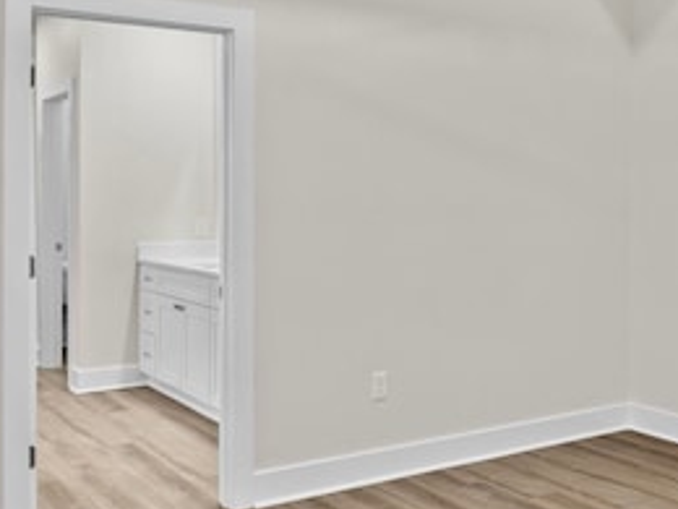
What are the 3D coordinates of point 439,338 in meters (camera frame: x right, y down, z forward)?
(0.48, 0.39, 4.52)

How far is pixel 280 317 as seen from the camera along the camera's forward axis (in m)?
4.06

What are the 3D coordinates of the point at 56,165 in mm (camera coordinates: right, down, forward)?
(-2041, -654, 6903)

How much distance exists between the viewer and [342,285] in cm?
422

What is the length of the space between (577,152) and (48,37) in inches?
155

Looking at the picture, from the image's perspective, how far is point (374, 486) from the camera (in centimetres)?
427

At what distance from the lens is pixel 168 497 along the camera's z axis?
4115 mm

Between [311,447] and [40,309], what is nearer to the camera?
[311,447]

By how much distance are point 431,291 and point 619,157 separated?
1469 millimetres

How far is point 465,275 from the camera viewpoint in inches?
180

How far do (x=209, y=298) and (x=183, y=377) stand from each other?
66cm

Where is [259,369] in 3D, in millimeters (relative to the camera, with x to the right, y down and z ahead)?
(-328, 471, 4017)

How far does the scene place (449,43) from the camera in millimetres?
4456

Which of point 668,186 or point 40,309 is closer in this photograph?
point 668,186

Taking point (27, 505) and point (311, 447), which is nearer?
point (27, 505)

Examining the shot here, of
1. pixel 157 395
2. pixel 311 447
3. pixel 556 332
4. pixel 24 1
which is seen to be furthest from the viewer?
pixel 157 395

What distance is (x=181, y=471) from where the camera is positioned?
14.7ft

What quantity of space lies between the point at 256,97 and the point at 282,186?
392 millimetres

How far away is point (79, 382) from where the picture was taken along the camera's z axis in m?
6.13

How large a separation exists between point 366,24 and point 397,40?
7.2 inches

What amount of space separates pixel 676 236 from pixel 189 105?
3.21 metres

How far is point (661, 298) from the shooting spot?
16.6 ft

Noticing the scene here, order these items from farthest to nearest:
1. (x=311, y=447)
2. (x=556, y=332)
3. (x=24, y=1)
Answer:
(x=556, y=332) > (x=311, y=447) > (x=24, y=1)
